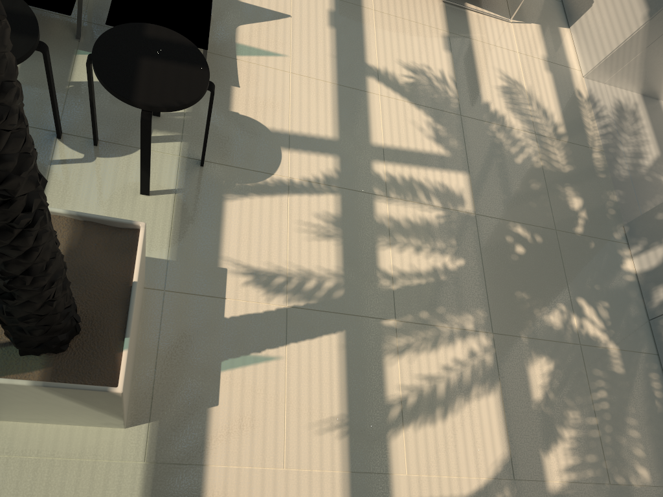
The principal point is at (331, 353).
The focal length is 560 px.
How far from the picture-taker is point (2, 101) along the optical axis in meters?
1.46

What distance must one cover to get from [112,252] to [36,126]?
1561 millimetres

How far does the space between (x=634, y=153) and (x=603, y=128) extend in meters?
0.42

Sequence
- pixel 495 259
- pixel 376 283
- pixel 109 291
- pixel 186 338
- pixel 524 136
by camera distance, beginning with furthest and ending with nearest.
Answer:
pixel 524 136
pixel 495 259
pixel 376 283
pixel 186 338
pixel 109 291

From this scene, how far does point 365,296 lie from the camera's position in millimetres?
4162

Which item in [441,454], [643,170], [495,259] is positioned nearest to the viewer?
[441,454]

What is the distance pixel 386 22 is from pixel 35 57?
322 cm

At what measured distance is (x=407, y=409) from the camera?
3898 millimetres

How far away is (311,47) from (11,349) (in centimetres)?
384

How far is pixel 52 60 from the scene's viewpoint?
13.6 feet

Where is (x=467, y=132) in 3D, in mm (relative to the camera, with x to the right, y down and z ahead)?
(1256, -2049, 5228)

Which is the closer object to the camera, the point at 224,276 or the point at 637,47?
the point at 224,276

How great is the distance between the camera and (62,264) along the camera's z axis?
90.0 inches

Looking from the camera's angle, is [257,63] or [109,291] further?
[257,63]

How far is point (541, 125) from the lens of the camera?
561 centimetres

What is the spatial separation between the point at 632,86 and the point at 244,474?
240 inches

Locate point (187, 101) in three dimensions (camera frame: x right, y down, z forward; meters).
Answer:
(-0.86, -1.51, 3.38)

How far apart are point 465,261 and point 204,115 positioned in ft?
7.72

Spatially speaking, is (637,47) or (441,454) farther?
(637,47)

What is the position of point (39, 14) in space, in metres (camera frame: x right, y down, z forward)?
(-2.20, -2.56, 4.26)

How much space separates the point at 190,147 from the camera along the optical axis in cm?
421

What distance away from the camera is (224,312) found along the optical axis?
12.4ft

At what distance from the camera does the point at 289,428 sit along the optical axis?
3588mm
